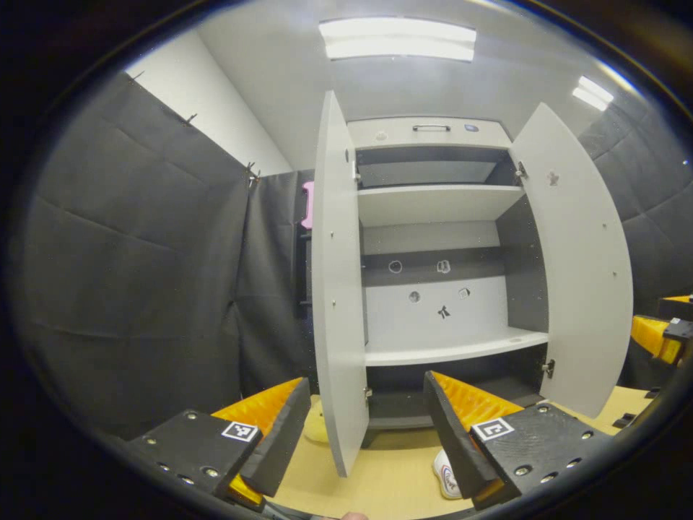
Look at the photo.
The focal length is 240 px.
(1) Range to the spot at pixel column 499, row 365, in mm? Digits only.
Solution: 531
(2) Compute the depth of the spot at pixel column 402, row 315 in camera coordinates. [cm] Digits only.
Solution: 62.9
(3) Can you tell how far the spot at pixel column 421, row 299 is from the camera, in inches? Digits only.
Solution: 24.7
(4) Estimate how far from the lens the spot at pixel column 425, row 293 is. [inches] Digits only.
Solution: 24.8
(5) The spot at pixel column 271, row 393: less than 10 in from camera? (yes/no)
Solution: Yes
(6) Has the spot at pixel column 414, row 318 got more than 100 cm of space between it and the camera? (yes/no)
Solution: No
